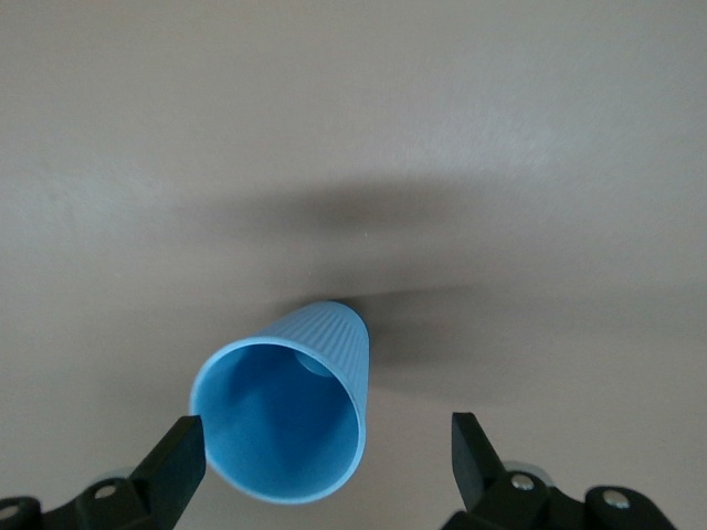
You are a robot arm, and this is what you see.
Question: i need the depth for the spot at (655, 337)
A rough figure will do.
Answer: The camera is 259 mm from the spot at (655, 337).

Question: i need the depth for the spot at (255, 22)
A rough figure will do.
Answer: The camera is 261 mm from the spot at (255, 22).

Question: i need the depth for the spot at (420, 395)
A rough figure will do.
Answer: The camera is 293 mm from the spot at (420, 395).

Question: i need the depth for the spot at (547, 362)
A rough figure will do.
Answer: The camera is 274 mm from the spot at (547, 362).

